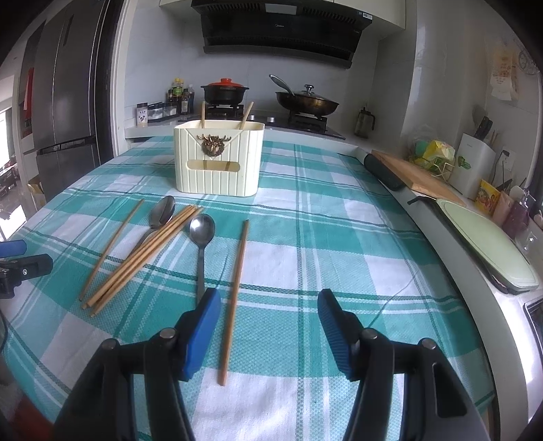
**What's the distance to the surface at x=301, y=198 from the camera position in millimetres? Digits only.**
411

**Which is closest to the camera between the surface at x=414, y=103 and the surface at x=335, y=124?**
surface at x=414, y=103

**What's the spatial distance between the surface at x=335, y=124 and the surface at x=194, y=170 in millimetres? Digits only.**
1169

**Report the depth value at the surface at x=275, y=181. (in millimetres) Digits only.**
466

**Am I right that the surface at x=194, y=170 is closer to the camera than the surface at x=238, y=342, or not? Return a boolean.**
False

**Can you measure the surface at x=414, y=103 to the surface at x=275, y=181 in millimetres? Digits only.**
825

